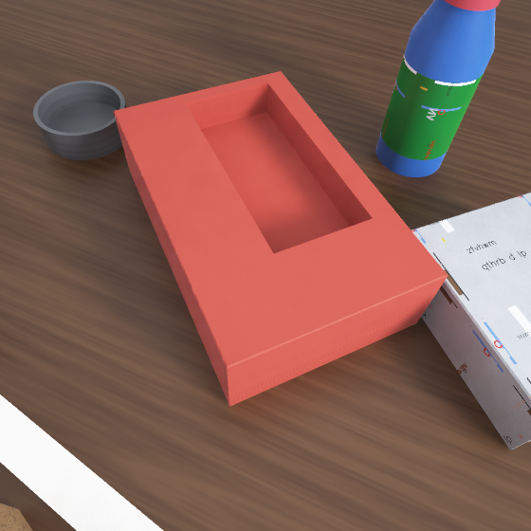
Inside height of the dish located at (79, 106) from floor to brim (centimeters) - 1.5 cm
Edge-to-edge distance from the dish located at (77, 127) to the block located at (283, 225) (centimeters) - 2.1 cm
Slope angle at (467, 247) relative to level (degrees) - 0 deg
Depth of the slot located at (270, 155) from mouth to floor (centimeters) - 2.1 cm
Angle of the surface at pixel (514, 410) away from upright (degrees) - 0 deg
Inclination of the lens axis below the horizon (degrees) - 55 deg
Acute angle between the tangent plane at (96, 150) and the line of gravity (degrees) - 2 deg
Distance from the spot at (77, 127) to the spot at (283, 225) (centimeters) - 16.8 cm
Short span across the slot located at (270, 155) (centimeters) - 5.3 cm
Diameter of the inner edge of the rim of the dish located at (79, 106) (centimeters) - 5.2 cm
